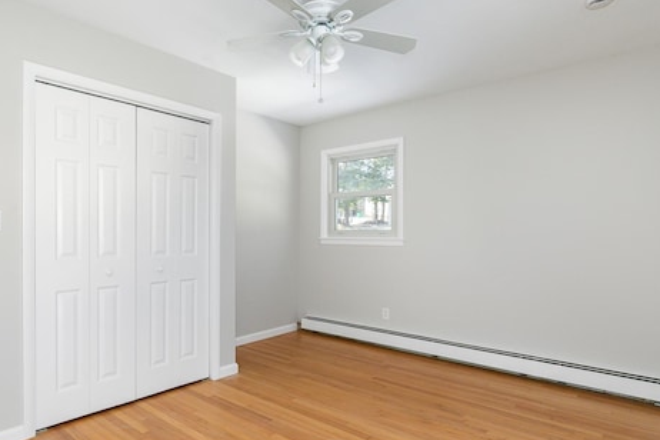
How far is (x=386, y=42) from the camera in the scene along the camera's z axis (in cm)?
229

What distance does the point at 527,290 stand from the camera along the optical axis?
3.63 meters

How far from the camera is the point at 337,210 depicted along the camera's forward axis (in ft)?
16.8

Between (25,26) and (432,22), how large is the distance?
251 centimetres

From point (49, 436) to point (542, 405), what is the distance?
3.29 meters

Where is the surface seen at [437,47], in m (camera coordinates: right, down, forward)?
(0.79, -1.27, 3.11)

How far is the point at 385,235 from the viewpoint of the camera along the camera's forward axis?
466cm

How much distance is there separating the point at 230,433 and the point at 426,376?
183 centimetres

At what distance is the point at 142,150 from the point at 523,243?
10.6 feet

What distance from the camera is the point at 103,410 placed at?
2705 mm

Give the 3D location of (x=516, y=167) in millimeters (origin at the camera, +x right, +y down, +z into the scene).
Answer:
(1649, -458, 3737)

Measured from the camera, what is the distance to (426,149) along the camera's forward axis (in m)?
4.28

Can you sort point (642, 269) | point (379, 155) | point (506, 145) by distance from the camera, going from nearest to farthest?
1. point (642, 269)
2. point (506, 145)
3. point (379, 155)

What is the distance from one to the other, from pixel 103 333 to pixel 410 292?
2894mm

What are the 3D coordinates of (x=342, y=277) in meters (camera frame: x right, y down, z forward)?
(0.14, 0.70, 4.88)

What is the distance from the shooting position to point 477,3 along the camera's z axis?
2532mm

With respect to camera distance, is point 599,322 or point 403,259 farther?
point 403,259

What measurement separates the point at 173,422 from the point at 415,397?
1.74m

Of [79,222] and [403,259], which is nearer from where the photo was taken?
[79,222]

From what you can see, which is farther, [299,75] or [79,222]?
[299,75]

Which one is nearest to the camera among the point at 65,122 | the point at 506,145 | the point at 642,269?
the point at 65,122

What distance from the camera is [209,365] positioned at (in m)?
3.38

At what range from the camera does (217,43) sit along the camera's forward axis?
296 cm
